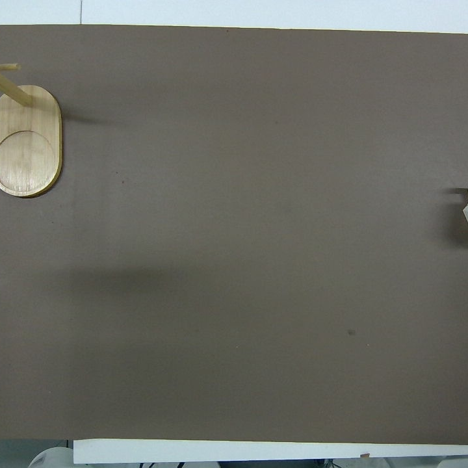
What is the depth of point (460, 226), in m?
0.850
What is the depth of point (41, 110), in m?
0.853
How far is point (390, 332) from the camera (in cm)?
83.9
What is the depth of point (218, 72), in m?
0.882
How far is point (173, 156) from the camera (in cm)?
86.7
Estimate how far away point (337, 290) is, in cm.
84.3
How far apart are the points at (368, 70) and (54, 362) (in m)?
0.820
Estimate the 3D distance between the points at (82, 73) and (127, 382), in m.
0.608
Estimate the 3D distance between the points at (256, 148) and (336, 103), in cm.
18.3
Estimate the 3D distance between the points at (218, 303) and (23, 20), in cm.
68.5
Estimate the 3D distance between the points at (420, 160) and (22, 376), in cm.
85.5
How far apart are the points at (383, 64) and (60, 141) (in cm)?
64.8
